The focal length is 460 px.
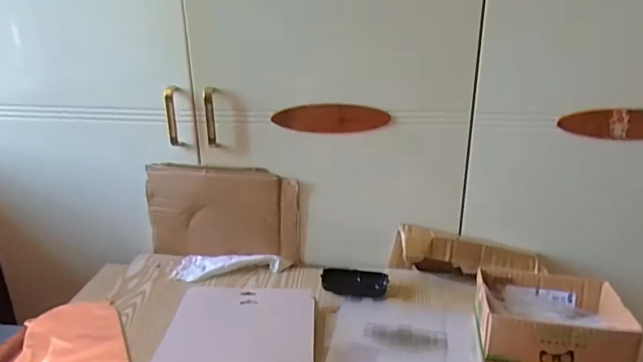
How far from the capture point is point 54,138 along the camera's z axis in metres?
1.12

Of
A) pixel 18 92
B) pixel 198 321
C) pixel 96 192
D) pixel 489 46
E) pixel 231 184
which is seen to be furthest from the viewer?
pixel 96 192

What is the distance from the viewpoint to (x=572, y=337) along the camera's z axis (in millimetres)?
580

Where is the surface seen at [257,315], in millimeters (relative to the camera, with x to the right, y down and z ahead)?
(-90, 190, 647)

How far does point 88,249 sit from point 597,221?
118.7 cm

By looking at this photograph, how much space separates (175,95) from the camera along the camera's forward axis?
781 mm

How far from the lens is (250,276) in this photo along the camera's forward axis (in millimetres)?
820

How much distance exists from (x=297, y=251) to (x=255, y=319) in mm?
231

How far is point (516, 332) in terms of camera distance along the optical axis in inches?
23.18

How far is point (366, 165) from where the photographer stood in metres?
0.81

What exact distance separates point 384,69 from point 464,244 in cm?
32.9

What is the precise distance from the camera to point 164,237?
2.867 ft

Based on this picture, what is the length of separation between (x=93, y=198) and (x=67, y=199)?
0.07 metres

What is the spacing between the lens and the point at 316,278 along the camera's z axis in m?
0.80

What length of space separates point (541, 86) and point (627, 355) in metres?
0.42

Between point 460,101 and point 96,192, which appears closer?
point 460,101

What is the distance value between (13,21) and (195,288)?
3.060ft

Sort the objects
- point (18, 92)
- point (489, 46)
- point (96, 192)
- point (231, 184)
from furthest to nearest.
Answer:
point (96, 192), point (18, 92), point (231, 184), point (489, 46)

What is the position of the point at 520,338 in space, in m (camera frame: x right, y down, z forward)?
(0.255, 0.202, 0.588)

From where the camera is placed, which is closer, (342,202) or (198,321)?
(198,321)

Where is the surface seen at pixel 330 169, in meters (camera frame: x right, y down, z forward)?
(0.017, -0.019, 0.810)

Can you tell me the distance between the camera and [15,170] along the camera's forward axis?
3.422ft

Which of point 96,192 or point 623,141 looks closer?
point 623,141
